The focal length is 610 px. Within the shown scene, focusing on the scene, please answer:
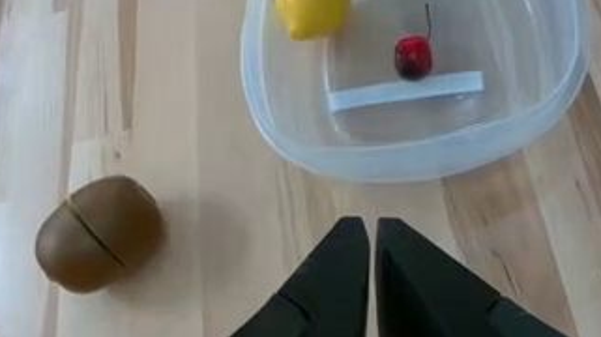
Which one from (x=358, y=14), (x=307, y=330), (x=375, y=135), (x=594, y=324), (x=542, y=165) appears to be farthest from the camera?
(x=358, y=14)

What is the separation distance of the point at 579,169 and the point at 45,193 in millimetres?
312

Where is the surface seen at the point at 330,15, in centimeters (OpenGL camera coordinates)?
(1.7, 8.7, -34.2)

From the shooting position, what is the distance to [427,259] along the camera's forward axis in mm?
86

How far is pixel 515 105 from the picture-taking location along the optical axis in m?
0.32

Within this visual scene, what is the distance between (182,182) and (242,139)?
0.04 meters

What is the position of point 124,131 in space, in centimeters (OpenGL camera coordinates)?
(-11.1, 2.3, -38.8)

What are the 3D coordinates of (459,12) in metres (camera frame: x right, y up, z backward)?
(0.095, 0.093, -0.353)

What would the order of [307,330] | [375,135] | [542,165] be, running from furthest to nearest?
[375,135], [542,165], [307,330]

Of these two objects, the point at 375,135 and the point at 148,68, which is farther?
the point at 148,68

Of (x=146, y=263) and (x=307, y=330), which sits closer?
(x=307, y=330)

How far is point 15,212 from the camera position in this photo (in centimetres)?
38.7

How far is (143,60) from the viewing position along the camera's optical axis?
0.41 metres

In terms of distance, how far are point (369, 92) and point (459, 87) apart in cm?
5.0

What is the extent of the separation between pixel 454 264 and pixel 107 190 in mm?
259

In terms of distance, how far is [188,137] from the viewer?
1.221ft

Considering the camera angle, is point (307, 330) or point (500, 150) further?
point (500, 150)

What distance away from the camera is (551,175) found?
0.980 ft

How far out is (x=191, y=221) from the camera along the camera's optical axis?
34.7cm

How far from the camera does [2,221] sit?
0.39m

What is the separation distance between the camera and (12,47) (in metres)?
0.45

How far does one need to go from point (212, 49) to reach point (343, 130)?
0.367 ft

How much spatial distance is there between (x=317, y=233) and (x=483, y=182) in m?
0.09
